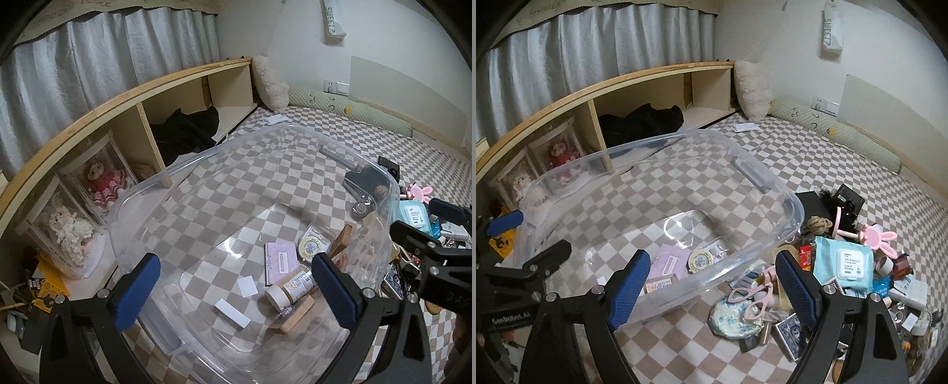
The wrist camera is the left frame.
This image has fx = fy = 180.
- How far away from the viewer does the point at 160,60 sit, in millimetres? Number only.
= 586
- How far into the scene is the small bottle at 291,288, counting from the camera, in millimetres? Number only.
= 255
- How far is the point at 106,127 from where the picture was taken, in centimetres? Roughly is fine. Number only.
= 32
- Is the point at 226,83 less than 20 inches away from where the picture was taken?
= no
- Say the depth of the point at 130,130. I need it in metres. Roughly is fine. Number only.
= 0.35
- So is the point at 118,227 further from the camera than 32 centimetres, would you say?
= no
